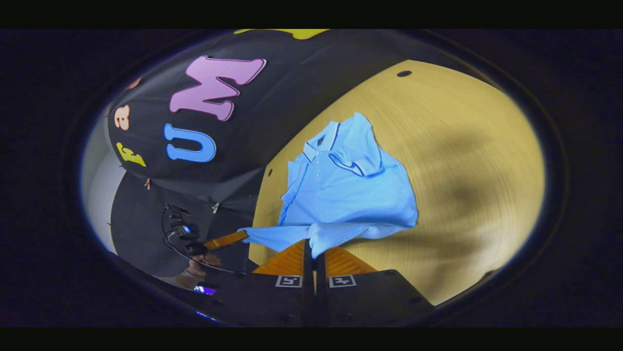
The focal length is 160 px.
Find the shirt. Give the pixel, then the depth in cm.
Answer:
(345, 190), 32.0 cm

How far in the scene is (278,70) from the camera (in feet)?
1.249

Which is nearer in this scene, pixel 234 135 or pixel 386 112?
pixel 386 112

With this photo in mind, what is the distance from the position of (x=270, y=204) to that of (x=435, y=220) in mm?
667

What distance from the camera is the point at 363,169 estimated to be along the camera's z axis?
0.281 meters

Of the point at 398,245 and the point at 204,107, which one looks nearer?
the point at 398,245

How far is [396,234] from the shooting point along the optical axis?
194mm

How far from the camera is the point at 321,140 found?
1.628ft

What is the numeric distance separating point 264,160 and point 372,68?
800 mm

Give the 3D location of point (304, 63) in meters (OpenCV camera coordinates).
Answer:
(-0.024, -0.426, 0.370)

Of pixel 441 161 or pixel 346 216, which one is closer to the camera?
pixel 441 161

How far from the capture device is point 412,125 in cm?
23.1

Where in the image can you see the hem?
[336, 233]

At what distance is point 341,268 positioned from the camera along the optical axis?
8.7 cm

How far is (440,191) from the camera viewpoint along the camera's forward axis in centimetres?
16.0

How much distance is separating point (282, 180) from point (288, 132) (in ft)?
0.894

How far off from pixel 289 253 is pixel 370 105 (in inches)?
16.85

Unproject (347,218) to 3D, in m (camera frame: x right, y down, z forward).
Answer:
(0.067, 0.085, 0.285)

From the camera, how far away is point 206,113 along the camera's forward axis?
465mm
